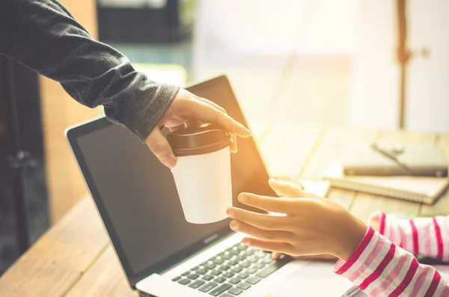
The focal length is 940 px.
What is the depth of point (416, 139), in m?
2.184
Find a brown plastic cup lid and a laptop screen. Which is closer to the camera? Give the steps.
Brown plastic cup lid: at (198, 140), depth ≈ 128.4 cm
Laptop screen: at (154, 190), depth ≈ 154.8 cm
Compare the depths: 128.4 < 154.8
Answer: brown plastic cup lid
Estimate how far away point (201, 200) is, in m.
1.323
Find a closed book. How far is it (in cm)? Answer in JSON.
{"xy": [391, 167], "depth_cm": 190.4}
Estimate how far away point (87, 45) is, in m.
1.365
